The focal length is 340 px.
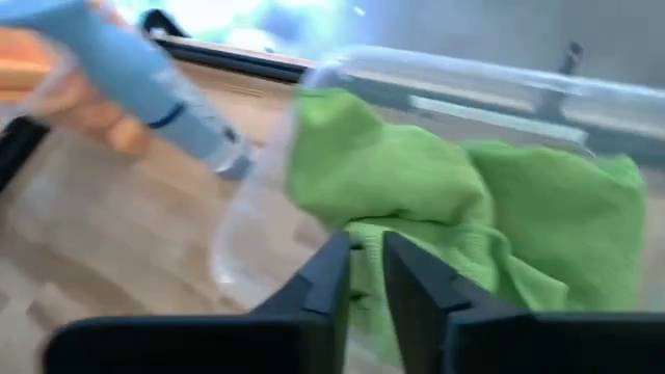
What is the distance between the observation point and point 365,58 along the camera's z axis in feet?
0.759

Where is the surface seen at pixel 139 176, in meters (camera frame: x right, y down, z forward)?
(-0.274, -0.017, 0.463)

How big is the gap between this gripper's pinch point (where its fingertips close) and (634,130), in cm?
16.9

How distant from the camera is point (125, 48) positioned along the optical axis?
25.5 cm

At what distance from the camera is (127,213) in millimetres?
442

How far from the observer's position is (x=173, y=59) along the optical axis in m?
0.546

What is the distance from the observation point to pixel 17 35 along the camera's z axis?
0.380 meters

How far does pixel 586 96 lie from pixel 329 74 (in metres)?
0.155

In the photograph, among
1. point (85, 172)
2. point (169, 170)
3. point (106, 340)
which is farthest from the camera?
point (85, 172)

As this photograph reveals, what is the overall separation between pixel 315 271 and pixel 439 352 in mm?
30

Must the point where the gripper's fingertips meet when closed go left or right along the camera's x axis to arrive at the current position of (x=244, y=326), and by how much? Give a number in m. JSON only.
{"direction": "left", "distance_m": 0.020}

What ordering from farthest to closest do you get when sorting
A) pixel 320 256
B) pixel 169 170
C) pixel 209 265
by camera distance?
pixel 169 170
pixel 209 265
pixel 320 256

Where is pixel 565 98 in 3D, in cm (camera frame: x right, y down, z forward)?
(12.7, -5.0, 18.6)

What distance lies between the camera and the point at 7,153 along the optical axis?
0.548 meters

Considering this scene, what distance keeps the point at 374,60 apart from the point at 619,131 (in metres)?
0.148

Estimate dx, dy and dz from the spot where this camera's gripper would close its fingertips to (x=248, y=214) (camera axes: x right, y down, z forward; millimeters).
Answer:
(-69, -1, 110)

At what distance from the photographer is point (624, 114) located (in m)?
0.174

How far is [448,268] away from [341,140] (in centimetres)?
10.7

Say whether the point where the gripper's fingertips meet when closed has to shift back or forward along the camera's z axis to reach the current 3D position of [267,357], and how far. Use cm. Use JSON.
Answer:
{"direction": "back", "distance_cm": 7.3}

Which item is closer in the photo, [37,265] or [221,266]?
[221,266]

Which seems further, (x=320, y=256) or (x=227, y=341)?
(x=320, y=256)

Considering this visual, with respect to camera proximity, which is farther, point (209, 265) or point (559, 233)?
point (209, 265)

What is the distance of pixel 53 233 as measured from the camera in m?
0.468

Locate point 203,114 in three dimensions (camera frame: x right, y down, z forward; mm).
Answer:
(-133, -72, 331)

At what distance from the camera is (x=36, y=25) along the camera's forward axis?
0.211 metres

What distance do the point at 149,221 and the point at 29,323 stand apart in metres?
0.191

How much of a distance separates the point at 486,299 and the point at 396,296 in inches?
1.14
